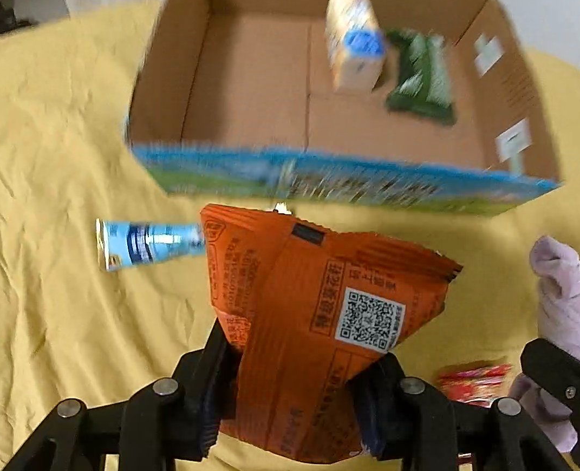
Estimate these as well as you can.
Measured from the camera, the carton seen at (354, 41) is 11in away.
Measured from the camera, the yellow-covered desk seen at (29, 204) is 11in away.
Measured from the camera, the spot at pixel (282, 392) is 3in away.
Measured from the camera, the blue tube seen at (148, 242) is 11in away.
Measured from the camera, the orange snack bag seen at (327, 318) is 3in away.
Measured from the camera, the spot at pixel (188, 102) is 12in away.
